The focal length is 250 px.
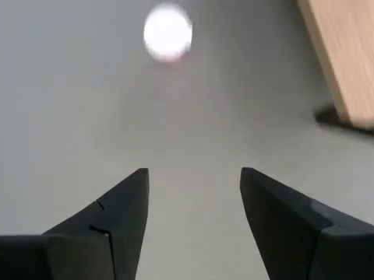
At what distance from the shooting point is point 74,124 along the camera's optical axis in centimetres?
20.6

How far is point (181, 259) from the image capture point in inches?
8.91

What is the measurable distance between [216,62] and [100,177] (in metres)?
0.135

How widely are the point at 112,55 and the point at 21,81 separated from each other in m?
0.079

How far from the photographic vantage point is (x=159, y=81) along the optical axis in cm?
20.1

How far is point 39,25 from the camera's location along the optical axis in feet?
0.630

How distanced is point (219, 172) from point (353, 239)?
6.30 inches

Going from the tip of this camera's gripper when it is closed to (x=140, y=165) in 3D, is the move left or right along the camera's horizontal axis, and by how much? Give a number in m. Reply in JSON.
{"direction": "left", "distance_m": 0.045}

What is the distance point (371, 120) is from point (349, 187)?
75 millimetres

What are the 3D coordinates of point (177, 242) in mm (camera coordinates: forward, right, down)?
(224, -9, 91)

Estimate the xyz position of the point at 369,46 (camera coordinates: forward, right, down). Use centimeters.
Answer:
(15.4, 10.8, -5.6)

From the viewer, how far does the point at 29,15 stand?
191 mm

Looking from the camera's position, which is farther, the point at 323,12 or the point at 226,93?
the point at 226,93

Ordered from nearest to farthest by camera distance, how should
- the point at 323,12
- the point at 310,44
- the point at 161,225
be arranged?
the point at 323,12
the point at 310,44
the point at 161,225

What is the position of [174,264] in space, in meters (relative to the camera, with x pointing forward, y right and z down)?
(0.227, -0.012, 0.112)

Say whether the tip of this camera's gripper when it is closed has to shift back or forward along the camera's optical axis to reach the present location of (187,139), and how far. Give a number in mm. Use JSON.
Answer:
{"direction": "forward", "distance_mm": 100}

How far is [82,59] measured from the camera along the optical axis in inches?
7.77

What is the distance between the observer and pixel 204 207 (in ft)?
0.717

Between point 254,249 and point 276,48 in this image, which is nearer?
point 276,48

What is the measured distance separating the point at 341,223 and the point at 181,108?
0.154 meters

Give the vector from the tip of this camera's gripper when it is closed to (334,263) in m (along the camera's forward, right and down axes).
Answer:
(-0.051, 0.028, 0.010)

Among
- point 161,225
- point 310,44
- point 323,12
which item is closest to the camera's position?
point 323,12

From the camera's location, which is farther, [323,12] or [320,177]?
[320,177]

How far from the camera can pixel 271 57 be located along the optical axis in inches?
7.83

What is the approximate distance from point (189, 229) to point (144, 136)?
0.090m

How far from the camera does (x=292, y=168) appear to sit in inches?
8.35

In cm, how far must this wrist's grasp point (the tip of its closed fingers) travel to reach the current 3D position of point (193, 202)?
11.4
